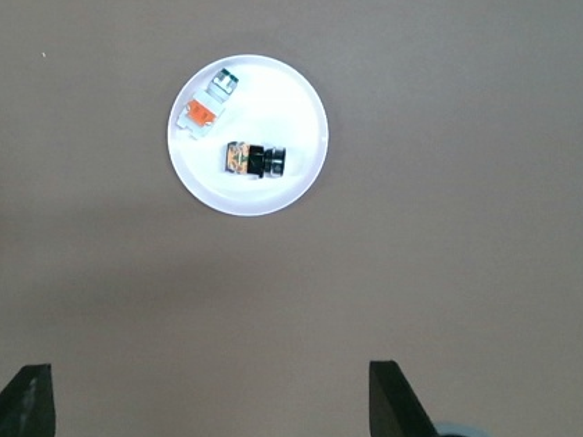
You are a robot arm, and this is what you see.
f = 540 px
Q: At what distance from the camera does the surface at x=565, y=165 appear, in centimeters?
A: Depth: 65.6 cm.
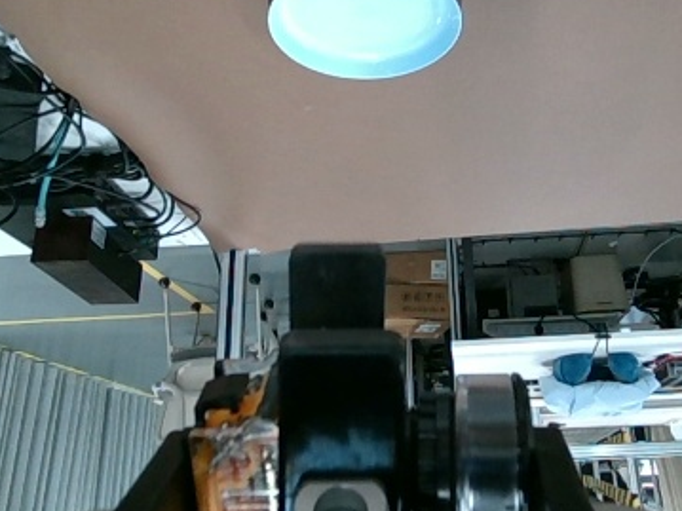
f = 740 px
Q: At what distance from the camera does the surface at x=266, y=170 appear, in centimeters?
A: Depth: 104.6 cm.
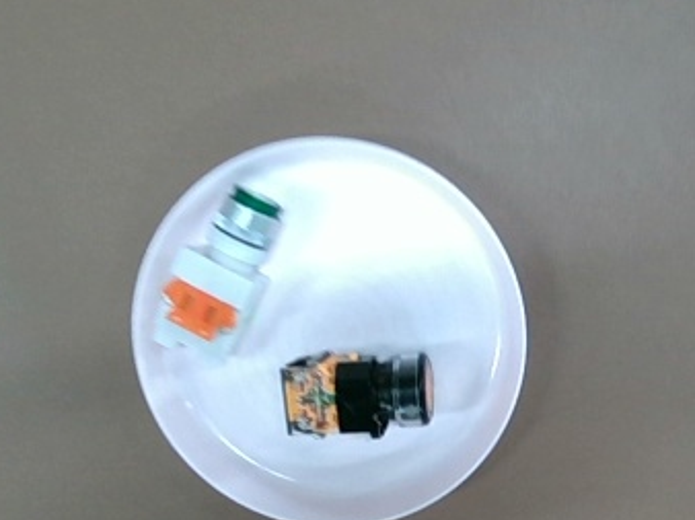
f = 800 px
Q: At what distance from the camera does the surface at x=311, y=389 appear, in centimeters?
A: Depth: 36.9 cm.
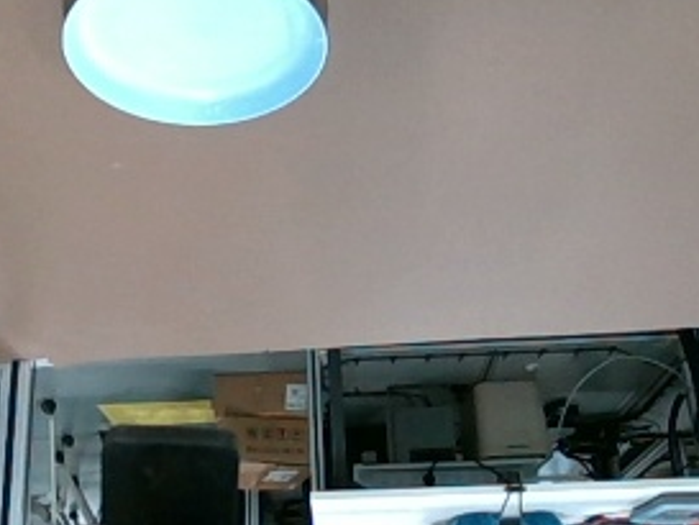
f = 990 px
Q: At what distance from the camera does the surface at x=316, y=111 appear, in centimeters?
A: Depth: 81.1 cm.
